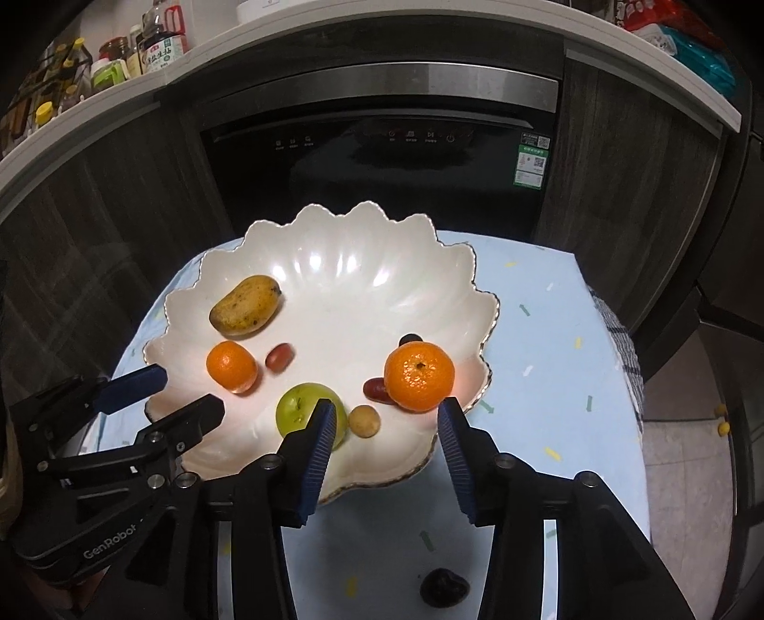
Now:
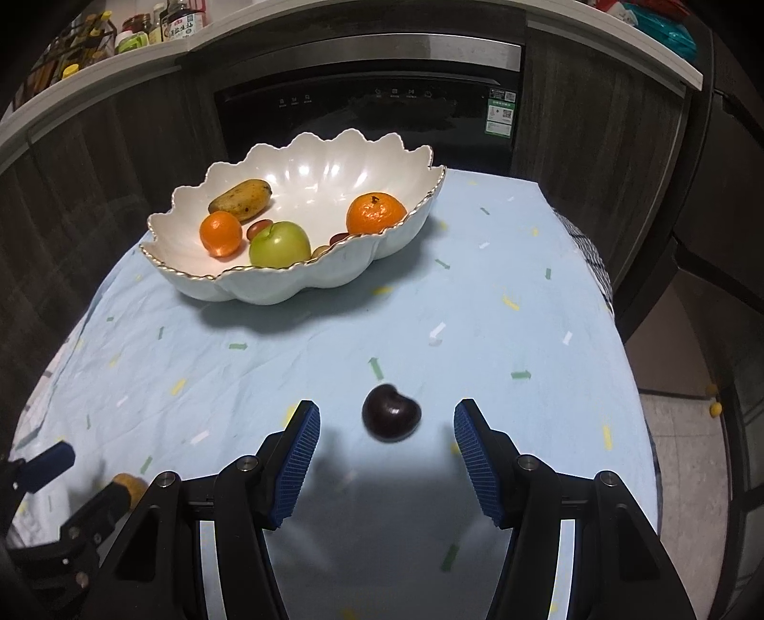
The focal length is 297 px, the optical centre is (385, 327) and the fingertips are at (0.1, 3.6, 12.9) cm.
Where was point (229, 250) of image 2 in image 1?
[245, 388]
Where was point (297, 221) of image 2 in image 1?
[319, 353]
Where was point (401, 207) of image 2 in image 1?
[451, 368]
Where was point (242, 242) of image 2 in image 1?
[259, 374]
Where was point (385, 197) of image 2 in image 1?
[431, 356]
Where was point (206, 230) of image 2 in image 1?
[214, 367]
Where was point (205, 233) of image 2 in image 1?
[214, 371]
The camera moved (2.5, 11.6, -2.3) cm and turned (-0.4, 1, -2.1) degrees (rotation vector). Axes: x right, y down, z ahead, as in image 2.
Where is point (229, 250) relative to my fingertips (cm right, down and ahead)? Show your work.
Match in image 1: (245, 388)
Lens distortion: too large to triangulate
Depth ≈ 23.8 cm
Right of the camera ≈ -14.3 cm
Down from the camera ≈ -7.1 cm
From the fingertips = (right, down, depth) - fingertips = (-14.3, -7.1, 23.8) - (0.1, 3.6, 12.9) = (-14.4, -10.7, 10.9) cm
Would closing now pinch that exact spot? no
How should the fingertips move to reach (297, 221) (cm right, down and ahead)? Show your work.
Match in image 1: (319, 353)
Lens distortion: too large to triangulate
Depth ≈ 28.4 cm
Right of the camera ≈ -9.1 cm
Down from the camera ≈ -11.0 cm
From the fingertips = (right, down, depth) - fingertips = (-9.1, -11.0, 28.4) - (0.1, 3.6, 12.9) = (-9.2, -14.6, 15.5) cm
Would closing now pinch that exact spot? no
